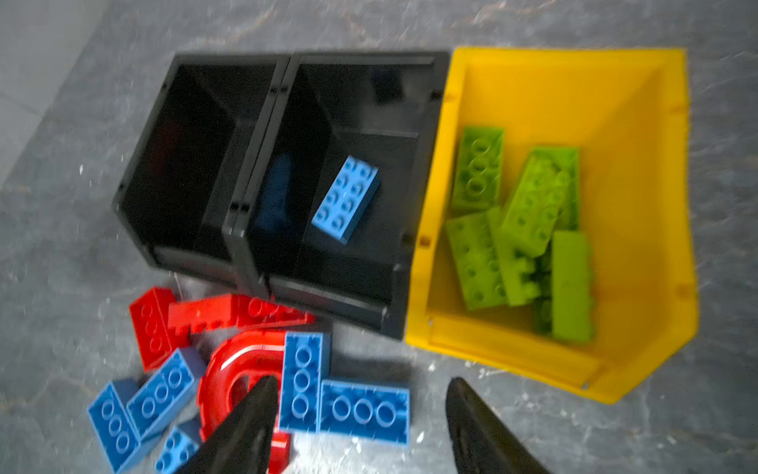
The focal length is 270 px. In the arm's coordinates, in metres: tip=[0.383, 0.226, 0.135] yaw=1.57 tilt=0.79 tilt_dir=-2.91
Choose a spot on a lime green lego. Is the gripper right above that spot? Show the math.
Lime green lego: at (480, 152)
Going straight down, the gripper lands at: (396, 353)
Offset right in the image ≈ 0.075 m
Offset up in the image ≈ 0.141 m
Image right, in the arm's axes = (cos(yaw), sin(yaw)) = (cos(1.57), sin(1.57)) = (0.001, 1.000)
Image up, in the arm's axes = (-sin(yaw), cos(yaw)) = (-1.000, 0.001)
Move = offset right × image right + offset up × image up = 0.075 × (0.001, 1.000) + 0.141 × (-1.000, 0.001) = (-0.141, 0.075) m
New position = tip + move = (0.383, 0.226) + (-0.141, 0.075) = (0.242, 0.301) m
Length of the move = √((-0.141)² + 0.075²) = 0.160 m
Lined up (within 0.02 m)? 0.160 ≥ 0.02, so no
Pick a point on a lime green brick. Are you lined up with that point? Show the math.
Lime green brick: at (530, 211)
Going straight down, the gripper lands at: (396, 353)
Offset right in the image ≈ 0.096 m
Offset up in the image ≈ 0.086 m
Image right, in the arm's axes = (cos(yaw), sin(yaw)) = (cos(1.57), sin(1.57)) = (0.001, 1.000)
Image up, in the arm's axes = (-sin(yaw), cos(yaw)) = (-1.000, 0.001)
Move = offset right × image right + offset up × image up = 0.096 × (0.001, 1.000) + 0.086 × (-1.000, 0.001) = (-0.086, 0.096) m
New position = tip + move = (0.383, 0.226) + (-0.086, 0.096) = (0.297, 0.322) m
Length of the move = √((-0.086)² + 0.096²) = 0.129 m
Lined up (within 0.02 m)? 0.129 ≥ 0.02, so no
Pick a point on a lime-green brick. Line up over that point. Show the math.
Lime-green brick: at (564, 155)
Going straight down, the gripper lands at: (396, 353)
Offset right in the image ≈ 0.137 m
Offset up in the image ≈ 0.136 m
Image right, in the arm's axes = (cos(yaw), sin(yaw)) = (cos(1.57), sin(1.57)) = (0.001, 1.000)
Image up, in the arm's axes = (-sin(yaw), cos(yaw)) = (-1.000, 0.001)
Move = offset right × image right + offset up × image up = 0.137 × (0.001, 1.000) + 0.136 × (-1.000, 0.001) = (-0.136, 0.137) m
New position = tip + move = (0.383, 0.226) + (-0.136, 0.137) = (0.247, 0.363) m
Length of the move = √((-0.136)² + 0.137²) = 0.193 m
Lined up before moving (within 0.02 m)? 0.193 ≥ 0.02, so no
